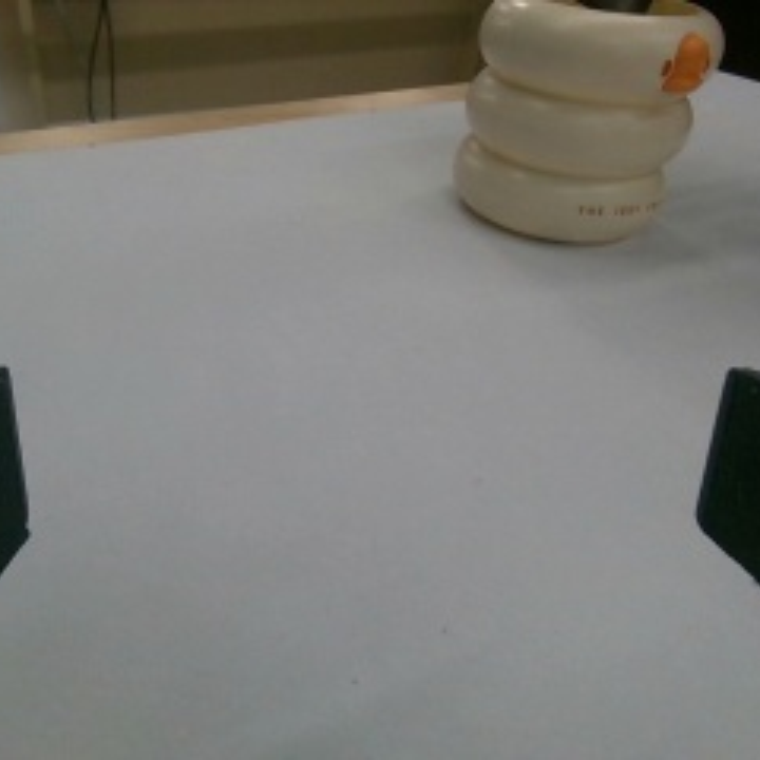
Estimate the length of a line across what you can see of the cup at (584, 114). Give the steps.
True size ≈ 9.8 cm
Edges: (471, 92), (688, 135)
Size in the image = √((688 − 471)² + (135 − 92)²) = 221 px
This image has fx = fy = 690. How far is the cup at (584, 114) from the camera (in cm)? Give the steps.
Distance = focal length × true size / size in the image = 690 × 9.8 / 221 = 30.6 cm
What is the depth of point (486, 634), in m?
0.17
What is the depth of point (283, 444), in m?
0.21
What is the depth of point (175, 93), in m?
1.53
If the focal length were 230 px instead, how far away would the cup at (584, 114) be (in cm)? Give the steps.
Distance = focal length × true size / size in the image = 230 × 9.8 / 221 = 10.2 cm
